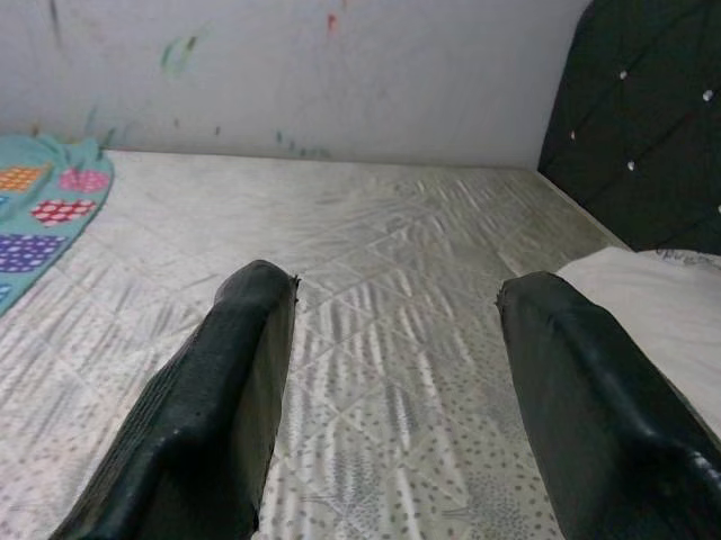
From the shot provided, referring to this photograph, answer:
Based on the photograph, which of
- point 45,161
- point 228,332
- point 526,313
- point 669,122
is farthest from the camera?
point 45,161

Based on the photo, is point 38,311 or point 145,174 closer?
point 38,311

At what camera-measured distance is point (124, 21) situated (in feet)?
3.995

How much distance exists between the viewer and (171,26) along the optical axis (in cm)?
123.1

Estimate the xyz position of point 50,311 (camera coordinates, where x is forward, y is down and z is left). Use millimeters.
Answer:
(716, 73, 490)

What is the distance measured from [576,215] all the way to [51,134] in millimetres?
1509

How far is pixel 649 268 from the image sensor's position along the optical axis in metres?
0.722

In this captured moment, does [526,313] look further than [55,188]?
No

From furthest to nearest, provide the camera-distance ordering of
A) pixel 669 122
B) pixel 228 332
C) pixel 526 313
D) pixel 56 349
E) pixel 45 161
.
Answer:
pixel 45 161, pixel 669 122, pixel 56 349, pixel 526 313, pixel 228 332

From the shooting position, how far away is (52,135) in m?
1.331

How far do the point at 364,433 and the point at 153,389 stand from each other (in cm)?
53.8

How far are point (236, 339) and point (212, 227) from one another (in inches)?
38.08

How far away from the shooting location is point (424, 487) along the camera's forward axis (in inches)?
20.02

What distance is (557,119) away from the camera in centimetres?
134.8

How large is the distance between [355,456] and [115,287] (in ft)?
1.697

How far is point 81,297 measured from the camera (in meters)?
0.751

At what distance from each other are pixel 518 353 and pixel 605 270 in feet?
2.497

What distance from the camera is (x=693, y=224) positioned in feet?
2.922

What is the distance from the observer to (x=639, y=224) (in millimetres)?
1025

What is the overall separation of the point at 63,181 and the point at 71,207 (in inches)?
5.57

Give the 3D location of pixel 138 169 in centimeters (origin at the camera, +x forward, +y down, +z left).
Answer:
(123.3, -26.0, 60.4)

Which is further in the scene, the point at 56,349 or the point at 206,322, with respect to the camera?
the point at 56,349

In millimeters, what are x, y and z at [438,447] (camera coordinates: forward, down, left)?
(556, 223, -95)
